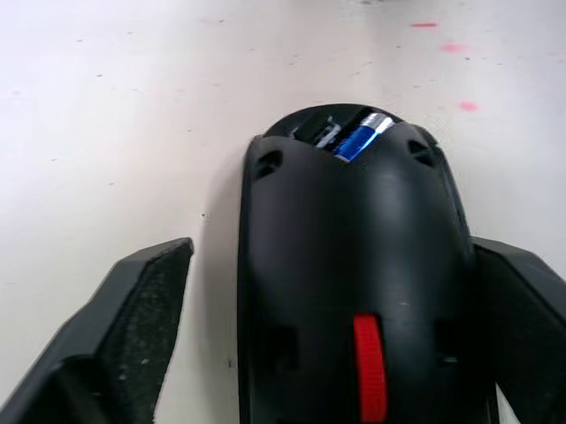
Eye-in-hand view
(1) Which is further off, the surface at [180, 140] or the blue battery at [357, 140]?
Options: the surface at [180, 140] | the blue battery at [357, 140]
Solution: the surface at [180, 140]
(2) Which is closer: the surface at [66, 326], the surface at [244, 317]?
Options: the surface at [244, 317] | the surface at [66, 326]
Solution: the surface at [66, 326]
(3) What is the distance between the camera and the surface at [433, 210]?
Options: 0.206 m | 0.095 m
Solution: 0.095 m
